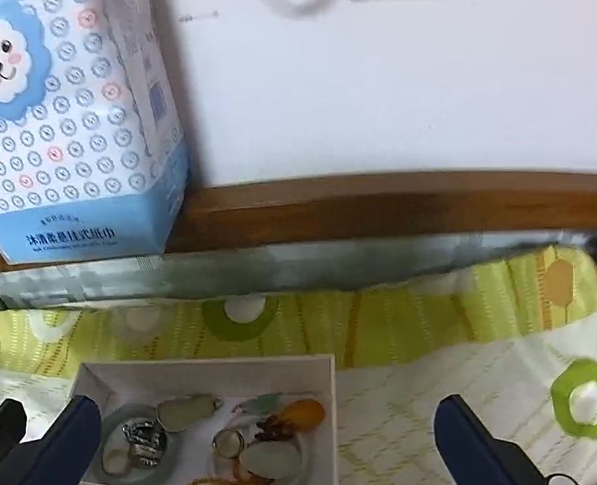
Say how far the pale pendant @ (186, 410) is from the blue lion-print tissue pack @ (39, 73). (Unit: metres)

0.240

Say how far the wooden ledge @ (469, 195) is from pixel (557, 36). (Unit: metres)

0.146

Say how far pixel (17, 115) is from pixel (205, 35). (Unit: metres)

0.132

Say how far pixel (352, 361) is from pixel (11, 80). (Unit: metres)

0.292

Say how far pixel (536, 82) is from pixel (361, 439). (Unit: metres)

0.285

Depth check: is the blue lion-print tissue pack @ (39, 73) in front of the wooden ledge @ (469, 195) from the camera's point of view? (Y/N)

Y.

